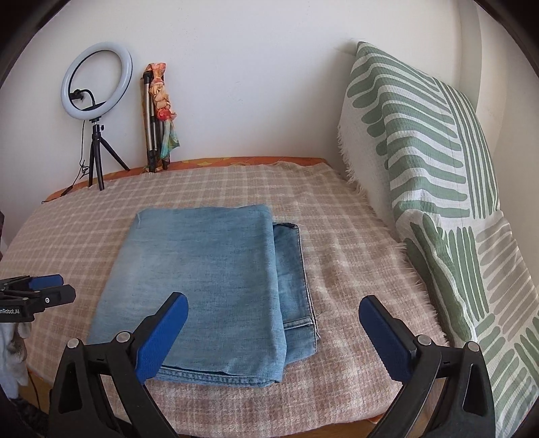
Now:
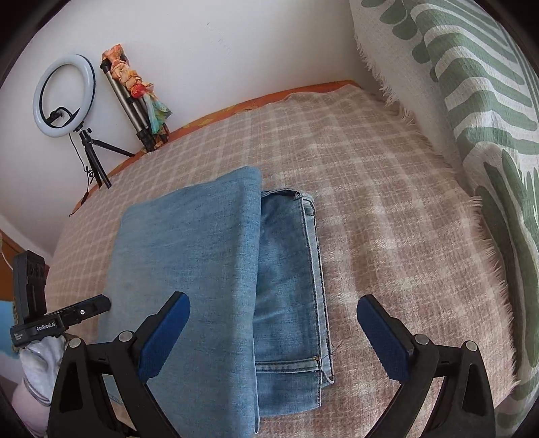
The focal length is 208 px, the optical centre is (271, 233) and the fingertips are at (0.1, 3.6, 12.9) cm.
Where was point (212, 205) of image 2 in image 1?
[239, 222]
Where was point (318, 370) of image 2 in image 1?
[312, 324]
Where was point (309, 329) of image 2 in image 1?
[302, 301]
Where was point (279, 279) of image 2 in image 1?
[281, 273]
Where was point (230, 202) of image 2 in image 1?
[254, 223]
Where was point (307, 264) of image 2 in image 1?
[300, 264]
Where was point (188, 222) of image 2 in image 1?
[219, 229]
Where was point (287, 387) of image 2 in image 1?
[292, 339]
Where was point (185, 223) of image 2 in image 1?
[216, 230]
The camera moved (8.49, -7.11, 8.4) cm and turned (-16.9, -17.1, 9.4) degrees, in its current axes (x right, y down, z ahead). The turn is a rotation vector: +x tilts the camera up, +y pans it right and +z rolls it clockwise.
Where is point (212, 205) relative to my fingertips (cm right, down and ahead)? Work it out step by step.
Match in image 1: (239, 222)
Lens distortion: small
With the camera's turn undone = (239, 222) rotated by (16.9, 17.1, -9.4) degrees = (295, 158)
Shift in x = 295 − 212 = 83 px
Pixels from centre = 295 − 271 = 24 px
Depth = (focal length × move right − pixels from centre × move ahead) / shift = (208 × 8.49 − 24 × 8.4) / 83 = (1765.92 − 201.6) / 83 = 1564.32 / 83 = 18.8 cm
Right of the camera ≈ -5.6 cm
Down from the camera ≈ -2.6 cm
From the fingertips = (right, down, depth) − fingertips = (-5.6, -2.6, 18.8) − (0.1, 3.6, 12.9) = (-5.7, -6.2, 5.9) cm
Would the fingertips close on that exact spot? no
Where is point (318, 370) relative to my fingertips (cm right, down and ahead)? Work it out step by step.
Match in image 1: (312, 324)
Lens distortion: too large to triangulate
Depth by eye ≈ 11.9 cm
Right of the camera ≈ 3.3 cm
Down from the camera ≈ 9.5 cm
From the fingertips = (right, down, depth) − fingertips = (3.3, 9.5, 11.9) − (0.1, 3.6, 12.9) = (3.2, 5.9, -1.0) cm
Would the fingertips close on that exact spot? no
